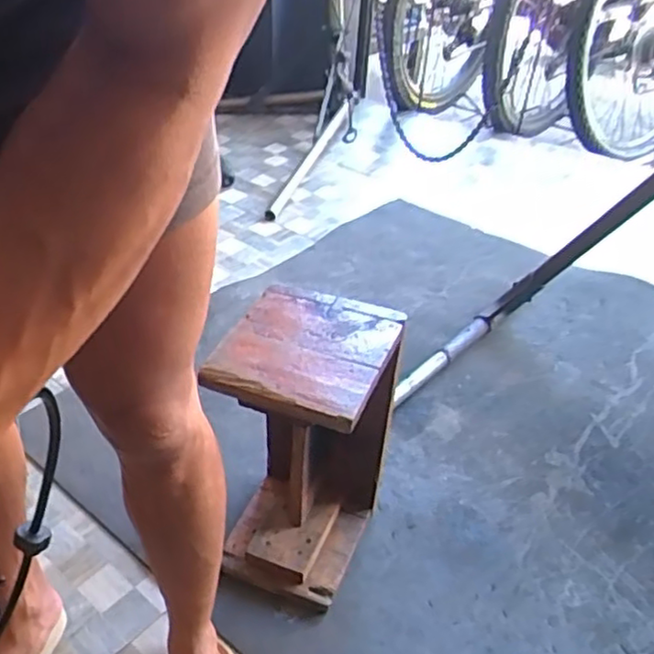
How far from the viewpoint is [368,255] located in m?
1.806

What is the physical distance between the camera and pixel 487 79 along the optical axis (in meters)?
2.252

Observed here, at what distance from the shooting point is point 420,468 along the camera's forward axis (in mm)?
1229

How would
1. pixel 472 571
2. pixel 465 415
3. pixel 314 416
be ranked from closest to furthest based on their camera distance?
pixel 314 416, pixel 472 571, pixel 465 415

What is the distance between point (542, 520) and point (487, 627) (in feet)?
0.799

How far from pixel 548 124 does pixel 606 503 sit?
173.9 centimetres

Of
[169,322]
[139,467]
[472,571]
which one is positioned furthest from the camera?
[472,571]

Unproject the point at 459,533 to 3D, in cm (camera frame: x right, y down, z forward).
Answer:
(22.1, 35.2, 110.4)

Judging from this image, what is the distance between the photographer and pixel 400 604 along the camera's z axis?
3.222 ft

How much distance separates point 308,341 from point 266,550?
0.368 m

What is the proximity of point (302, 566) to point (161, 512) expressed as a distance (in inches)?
15.74

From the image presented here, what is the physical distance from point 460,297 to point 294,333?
864 mm

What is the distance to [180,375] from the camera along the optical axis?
54.5cm

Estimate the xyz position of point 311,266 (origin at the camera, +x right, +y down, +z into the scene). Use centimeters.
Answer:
(-4.9, -14.9, 182.2)

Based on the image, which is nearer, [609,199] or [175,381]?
[175,381]

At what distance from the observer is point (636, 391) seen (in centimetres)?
146.8

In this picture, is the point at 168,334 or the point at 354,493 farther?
the point at 354,493

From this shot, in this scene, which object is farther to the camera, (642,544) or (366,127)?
(366,127)

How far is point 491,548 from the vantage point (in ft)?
3.583

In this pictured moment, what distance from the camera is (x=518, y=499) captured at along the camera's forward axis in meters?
1.173

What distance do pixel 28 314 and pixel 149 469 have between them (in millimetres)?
321

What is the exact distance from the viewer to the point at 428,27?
2.644 metres

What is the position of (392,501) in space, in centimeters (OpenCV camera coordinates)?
(11.5, 31.4, 116.2)
